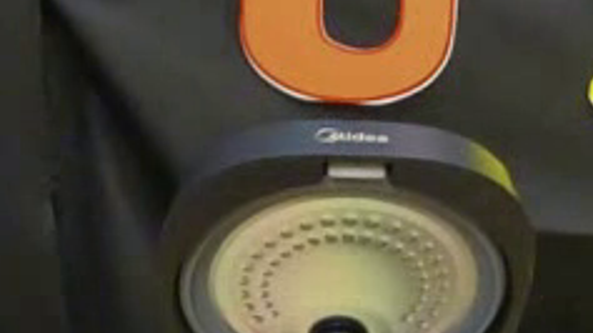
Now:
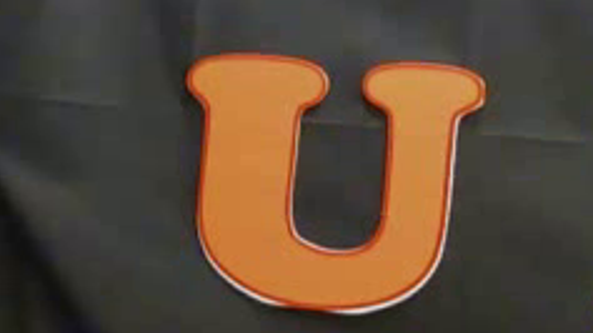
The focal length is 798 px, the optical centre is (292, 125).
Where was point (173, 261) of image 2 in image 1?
[219, 66]
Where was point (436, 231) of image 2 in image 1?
[446, 29]
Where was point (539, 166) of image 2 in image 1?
out of view
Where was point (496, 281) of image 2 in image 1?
[498, 72]
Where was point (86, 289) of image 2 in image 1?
[145, 100]
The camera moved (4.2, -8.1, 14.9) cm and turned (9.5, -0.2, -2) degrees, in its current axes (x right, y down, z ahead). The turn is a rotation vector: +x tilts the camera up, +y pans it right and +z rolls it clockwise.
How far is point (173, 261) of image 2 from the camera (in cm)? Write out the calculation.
Same point in image 1: (219, 66)
Lens distortion: too large to triangulate
Estimated depth ~ 82.3 cm
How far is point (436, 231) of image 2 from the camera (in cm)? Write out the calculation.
Same point in image 1: (446, 29)
Lens distortion: too large to triangulate
Estimated depth ~ 76.5 cm
